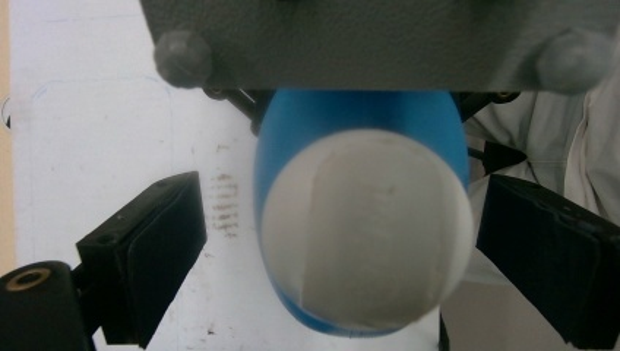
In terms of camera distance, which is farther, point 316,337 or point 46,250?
point 46,250

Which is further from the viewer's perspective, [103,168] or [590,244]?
[103,168]

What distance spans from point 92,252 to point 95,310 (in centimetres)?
1.6

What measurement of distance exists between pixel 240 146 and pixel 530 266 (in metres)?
0.31

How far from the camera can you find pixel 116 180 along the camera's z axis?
372 millimetres

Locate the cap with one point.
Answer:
[366,225]

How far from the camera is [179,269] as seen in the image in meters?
0.10

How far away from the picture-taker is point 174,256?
0.10 metres

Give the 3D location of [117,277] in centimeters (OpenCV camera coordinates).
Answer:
(-4.5, 2.4, 7.4)

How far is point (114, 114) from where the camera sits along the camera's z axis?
14.60 inches

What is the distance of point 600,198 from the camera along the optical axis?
400mm

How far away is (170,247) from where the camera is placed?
0.310 ft

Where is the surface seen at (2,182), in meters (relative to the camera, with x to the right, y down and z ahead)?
(-0.385, 0.008, 0.394)

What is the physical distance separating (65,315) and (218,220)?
1.006 ft

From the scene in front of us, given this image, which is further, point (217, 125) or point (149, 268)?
point (217, 125)

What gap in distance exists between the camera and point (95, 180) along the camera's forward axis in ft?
1.23

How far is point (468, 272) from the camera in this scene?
474mm

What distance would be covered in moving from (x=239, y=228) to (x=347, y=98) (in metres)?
0.32
